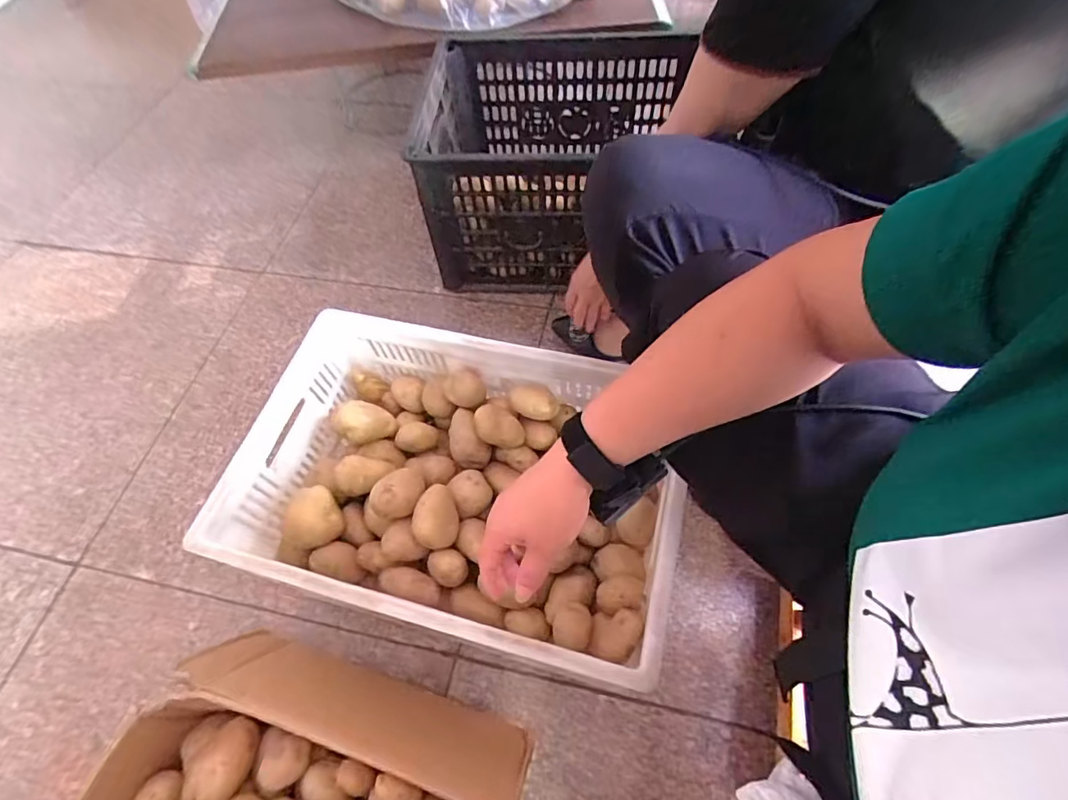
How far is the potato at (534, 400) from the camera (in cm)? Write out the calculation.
Edge pixels: (507, 393), (560, 410)
True span ≈ 6.8 cm
Span in the image = sqrt((560 - 507)^2 + (410 - 393)^2) = 56 px
Focal length ≈ 530 px
Depth = focal length * true span / span in the image = 530 * 6.8 / 56 = 64.4 cm
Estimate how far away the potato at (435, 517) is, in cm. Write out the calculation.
Edge pixels: (435, 484), (435, 550)
True span ≈ 7.3 cm
Span in the image = 550 - 484 = 66 px
Depth = focal length * true span / span in the image = 530 * 7.3 / 66 = 58.6 cm
